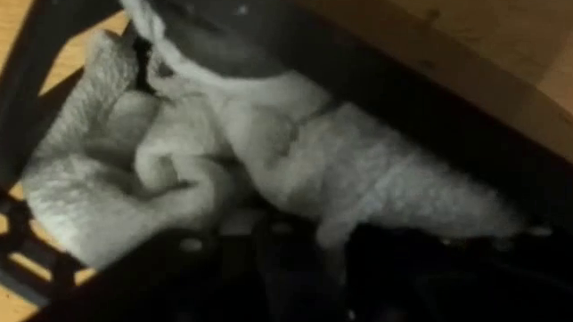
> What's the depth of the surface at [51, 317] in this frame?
Roughly 9.8 centimeters.
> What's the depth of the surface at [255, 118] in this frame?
Roughly 14.2 centimeters.
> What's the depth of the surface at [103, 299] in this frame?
Roughly 10.3 centimeters.
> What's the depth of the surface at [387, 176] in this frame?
Roughly 13.2 centimeters.
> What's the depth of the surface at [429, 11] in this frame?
Roughly 23.6 centimeters.
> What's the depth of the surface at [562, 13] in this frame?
Roughly 23.6 centimeters.
